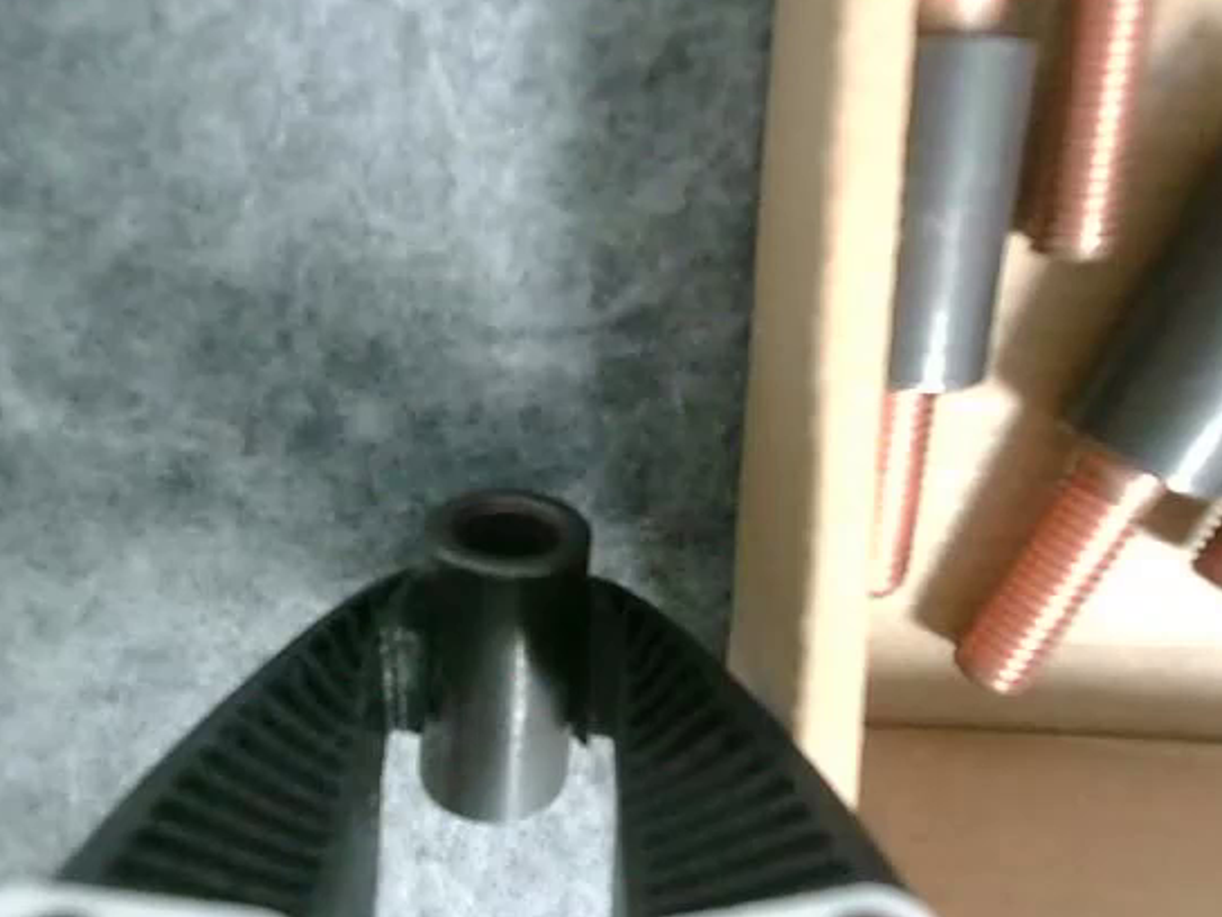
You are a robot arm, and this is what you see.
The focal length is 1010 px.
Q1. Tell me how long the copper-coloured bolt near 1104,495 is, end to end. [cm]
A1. Around 3.2 cm, longest side.

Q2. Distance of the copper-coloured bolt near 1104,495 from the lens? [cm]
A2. The copper-coloured bolt near 1104,495 sits about 11.5 cm away.

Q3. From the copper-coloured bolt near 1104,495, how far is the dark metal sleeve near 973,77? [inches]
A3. Just about 1.9 in.

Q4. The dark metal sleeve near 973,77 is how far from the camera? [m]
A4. It's 0.101 m away.

